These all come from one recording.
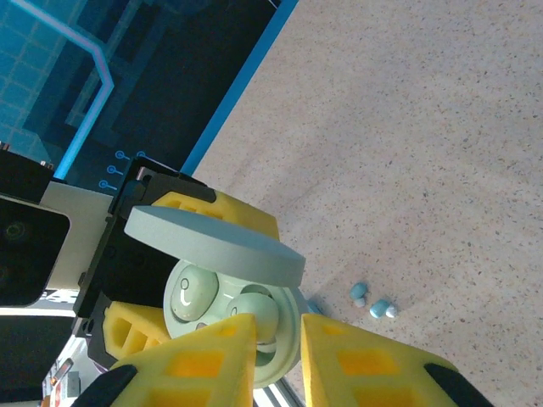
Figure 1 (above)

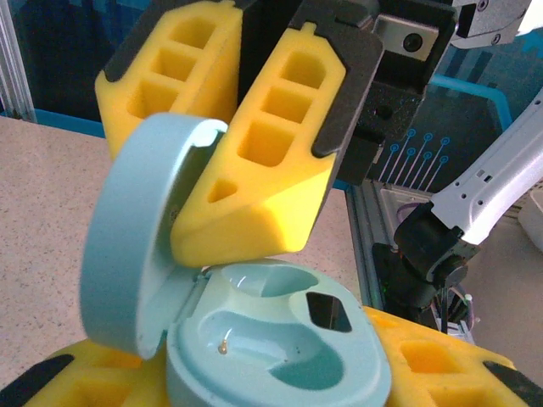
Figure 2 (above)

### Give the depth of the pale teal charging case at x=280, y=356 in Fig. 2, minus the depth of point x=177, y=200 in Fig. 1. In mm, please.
-80mm.

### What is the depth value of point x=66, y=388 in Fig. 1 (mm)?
687mm.

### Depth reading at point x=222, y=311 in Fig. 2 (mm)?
63mm.

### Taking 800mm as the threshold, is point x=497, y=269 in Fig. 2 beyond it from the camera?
Nope.

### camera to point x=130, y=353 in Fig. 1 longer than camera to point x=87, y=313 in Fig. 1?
Nope.

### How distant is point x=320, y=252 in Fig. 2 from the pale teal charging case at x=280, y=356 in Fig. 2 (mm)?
468mm.

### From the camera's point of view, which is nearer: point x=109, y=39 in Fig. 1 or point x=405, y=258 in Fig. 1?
Point x=405, y=258 in Fig. 1.

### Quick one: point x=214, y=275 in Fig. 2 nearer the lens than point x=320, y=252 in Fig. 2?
Yep.

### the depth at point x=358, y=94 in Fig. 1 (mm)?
487mm.

